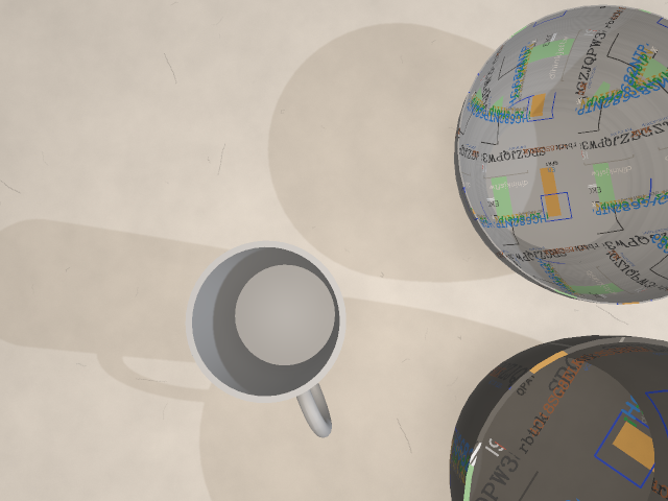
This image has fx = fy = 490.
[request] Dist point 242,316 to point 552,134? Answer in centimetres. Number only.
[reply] 31
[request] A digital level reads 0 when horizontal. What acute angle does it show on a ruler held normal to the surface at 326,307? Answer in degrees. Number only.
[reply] 90
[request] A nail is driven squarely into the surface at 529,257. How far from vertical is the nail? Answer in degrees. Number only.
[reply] 49
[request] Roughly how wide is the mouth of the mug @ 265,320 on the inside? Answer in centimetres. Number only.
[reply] 9
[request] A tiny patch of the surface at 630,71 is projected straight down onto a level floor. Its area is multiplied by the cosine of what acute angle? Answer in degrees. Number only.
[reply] 60
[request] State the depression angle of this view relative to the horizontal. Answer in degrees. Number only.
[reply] 84
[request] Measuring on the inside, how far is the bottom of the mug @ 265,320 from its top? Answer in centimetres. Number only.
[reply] 12
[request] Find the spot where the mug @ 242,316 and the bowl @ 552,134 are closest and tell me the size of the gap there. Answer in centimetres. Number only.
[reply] 11
